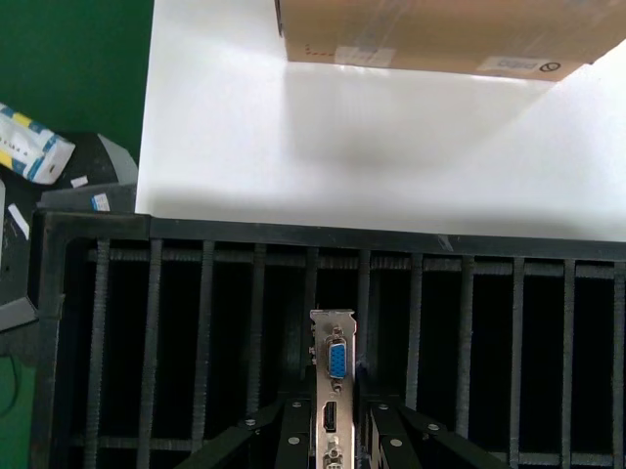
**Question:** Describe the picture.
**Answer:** A black gripper holds a metal bracket with connector ports above a black slotted rack, with a white surface and a cardboard box beyond it and a green floor to the left.

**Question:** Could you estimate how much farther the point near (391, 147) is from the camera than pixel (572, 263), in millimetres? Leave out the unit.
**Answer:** 127

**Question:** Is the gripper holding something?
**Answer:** Yes, it is holding a metal bracket with ports on it.

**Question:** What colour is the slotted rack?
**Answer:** The slotted rack is black.

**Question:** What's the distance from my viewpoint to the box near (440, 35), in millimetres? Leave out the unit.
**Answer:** 347

